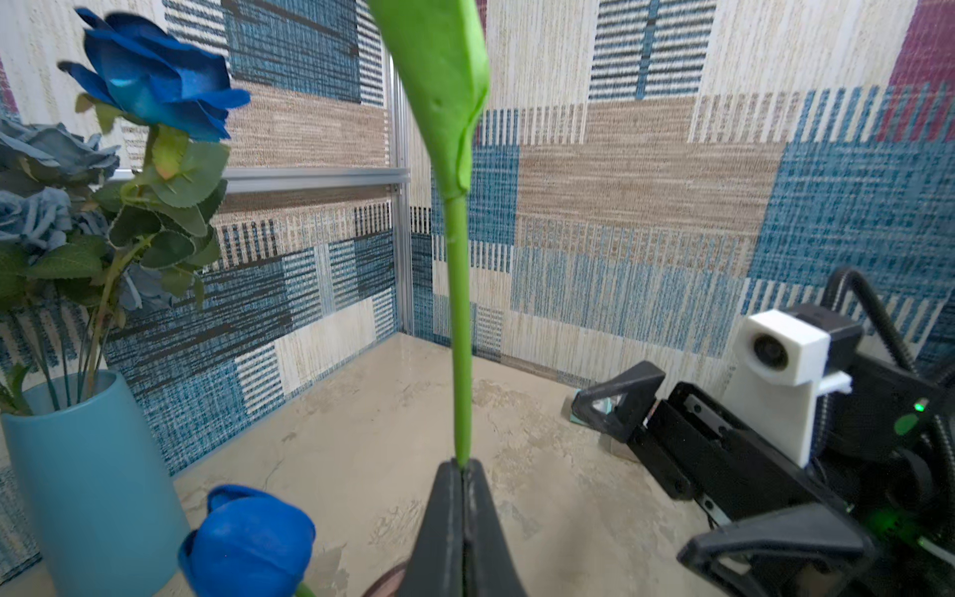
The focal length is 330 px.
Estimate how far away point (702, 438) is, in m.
0.238
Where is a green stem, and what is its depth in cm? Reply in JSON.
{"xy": [455, 206], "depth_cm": 6.9}
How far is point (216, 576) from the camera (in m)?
0.109
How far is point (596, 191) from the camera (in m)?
0.616
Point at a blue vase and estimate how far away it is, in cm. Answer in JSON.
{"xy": [101, 502], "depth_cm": 29.8}
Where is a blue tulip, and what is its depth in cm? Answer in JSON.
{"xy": [157, 77], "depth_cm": 16.9}
